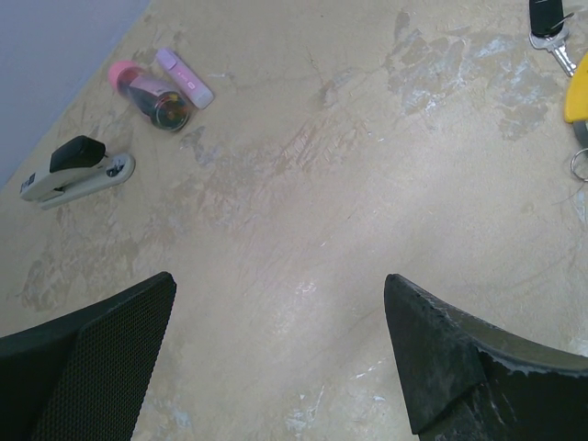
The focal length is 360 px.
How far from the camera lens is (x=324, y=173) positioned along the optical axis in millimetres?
324

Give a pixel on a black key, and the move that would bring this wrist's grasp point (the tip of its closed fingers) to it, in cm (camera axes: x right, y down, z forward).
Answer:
(547, 14), offset (21.0, -19.4, 13.9)

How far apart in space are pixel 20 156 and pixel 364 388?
1.849 feet

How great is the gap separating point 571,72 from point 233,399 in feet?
1.216

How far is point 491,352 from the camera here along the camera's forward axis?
73 mm

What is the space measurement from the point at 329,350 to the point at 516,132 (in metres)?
0.222

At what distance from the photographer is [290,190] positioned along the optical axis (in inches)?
13.08

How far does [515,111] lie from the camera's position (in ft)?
0.911

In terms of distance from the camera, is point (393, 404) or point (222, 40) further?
point (222, 40)

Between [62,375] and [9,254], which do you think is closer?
[62,375]

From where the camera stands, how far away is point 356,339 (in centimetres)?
27.1

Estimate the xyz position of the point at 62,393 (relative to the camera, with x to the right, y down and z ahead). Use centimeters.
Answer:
(-5.2, 3.7, 7.7)

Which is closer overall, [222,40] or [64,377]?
[64,377]

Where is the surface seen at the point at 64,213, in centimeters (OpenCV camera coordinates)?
(-29.5, -1.3, 44.6)

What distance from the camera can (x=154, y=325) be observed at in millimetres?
128

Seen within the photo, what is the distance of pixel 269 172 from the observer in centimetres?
34.7

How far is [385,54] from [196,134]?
0.707 feet

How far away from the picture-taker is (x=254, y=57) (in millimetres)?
401
